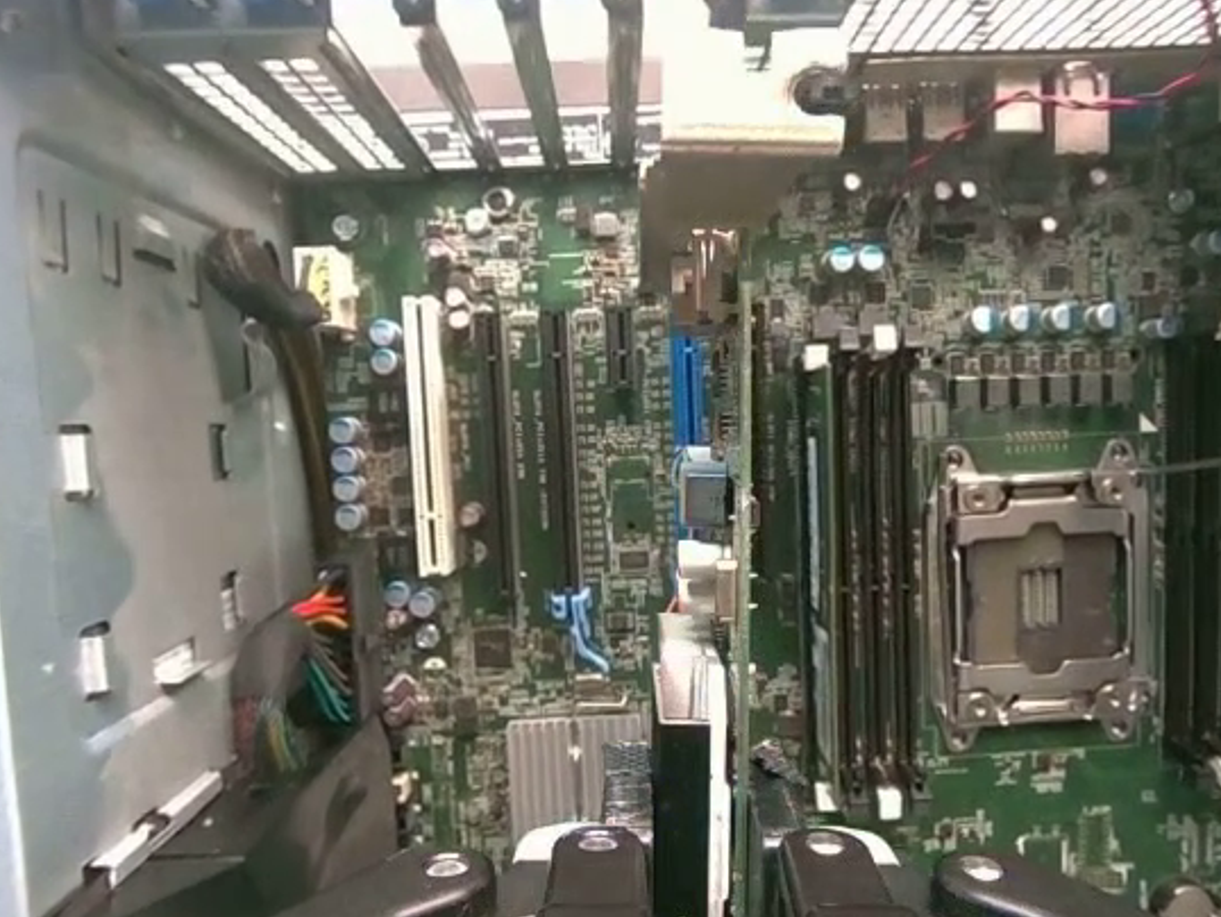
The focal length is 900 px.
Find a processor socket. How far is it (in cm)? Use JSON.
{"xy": [1042, 611], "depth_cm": 29.8}
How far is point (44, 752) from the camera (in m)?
0.154
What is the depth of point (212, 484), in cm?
22.2
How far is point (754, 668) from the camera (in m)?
0.296
